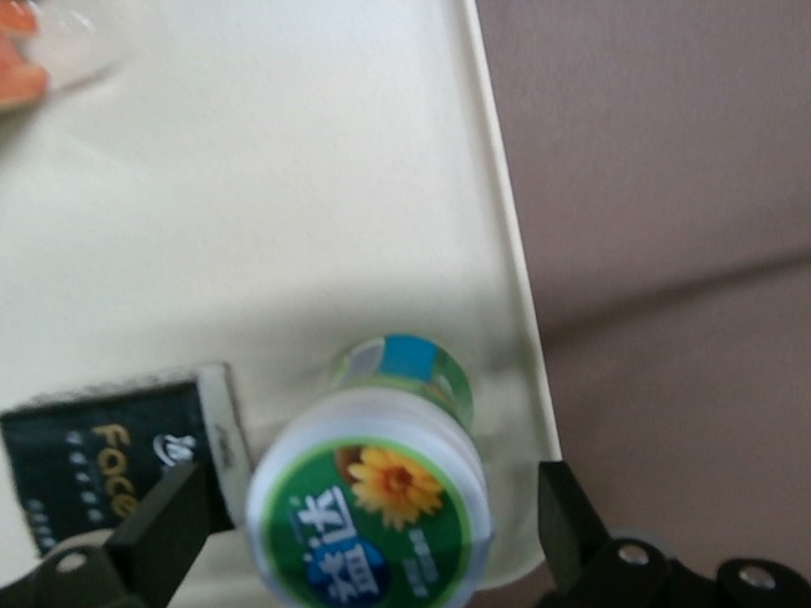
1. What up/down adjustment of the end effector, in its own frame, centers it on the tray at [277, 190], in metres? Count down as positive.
-0.076
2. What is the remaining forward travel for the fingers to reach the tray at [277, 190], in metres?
0.053
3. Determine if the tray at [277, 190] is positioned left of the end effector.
yep
